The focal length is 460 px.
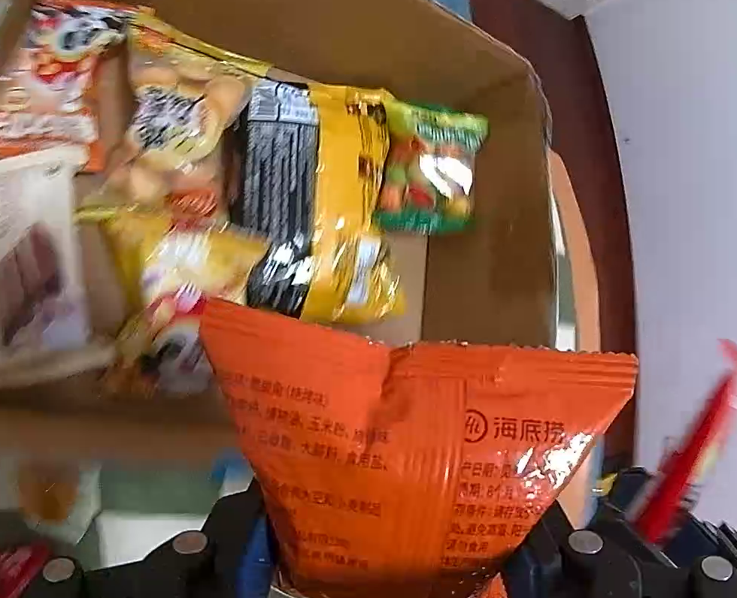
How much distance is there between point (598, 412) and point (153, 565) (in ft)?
0.271

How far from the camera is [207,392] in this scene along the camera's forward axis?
23.1cm

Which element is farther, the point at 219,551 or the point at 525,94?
the point at 525,94

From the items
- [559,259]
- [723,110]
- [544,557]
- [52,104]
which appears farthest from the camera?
[723,110]

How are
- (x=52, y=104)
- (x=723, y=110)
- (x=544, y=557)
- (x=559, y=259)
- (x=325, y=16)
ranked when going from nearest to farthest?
1. (x=544, y=557)
2. (x=52, y=104)
3. (x=325, y=16)
4. (x=559, y=259)
5. (x=723, y=110)

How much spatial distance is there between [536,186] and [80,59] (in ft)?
0.896

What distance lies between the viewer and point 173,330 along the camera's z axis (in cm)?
20.5

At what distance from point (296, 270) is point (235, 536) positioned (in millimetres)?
176

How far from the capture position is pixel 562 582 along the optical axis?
6.8 cm

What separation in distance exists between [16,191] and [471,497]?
226mm

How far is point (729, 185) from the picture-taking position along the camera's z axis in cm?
123.9

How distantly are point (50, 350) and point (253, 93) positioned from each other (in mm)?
176

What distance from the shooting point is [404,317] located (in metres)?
0.315

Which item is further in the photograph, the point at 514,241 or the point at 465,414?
the point at 514,241

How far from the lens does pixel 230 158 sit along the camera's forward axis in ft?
0.798

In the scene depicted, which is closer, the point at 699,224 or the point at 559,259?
the point at 559,259

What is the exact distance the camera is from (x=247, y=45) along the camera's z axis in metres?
0.254

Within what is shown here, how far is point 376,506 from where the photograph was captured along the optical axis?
0.075 metres

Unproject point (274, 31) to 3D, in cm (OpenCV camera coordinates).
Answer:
(-5.8, -16.4, 24.5)

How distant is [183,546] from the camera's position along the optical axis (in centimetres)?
7.1

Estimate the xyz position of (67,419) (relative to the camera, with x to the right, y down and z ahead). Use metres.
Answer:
(-0.134, 0.051, 0.168)

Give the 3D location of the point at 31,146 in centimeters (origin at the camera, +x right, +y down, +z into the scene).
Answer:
(-17.1, -8.1, 18.0)

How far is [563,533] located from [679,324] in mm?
1795
